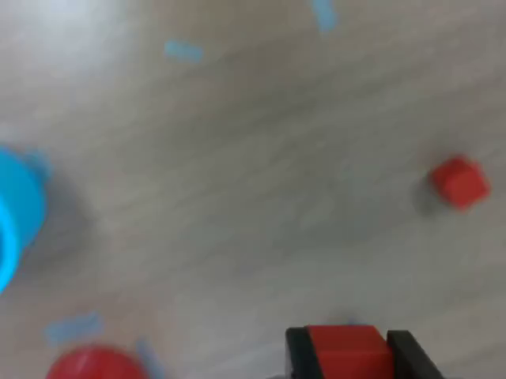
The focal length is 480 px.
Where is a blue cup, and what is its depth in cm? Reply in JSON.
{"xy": [24, 177], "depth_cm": 30.8}
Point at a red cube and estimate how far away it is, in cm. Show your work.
Location: (459, 181)
Edges: (447, 160), (473, 203)
Size in the image = √((473 − 447)² + (203 − 160)²) = 50 px
Actual size ≈ 3.6 cm
Depth = focal length × actual size ÷ size in the image = 480 × 3.6 ÷ 50 = 34.6 cm
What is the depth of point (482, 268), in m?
0.38
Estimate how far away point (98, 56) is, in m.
0.31
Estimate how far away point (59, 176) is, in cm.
33.3
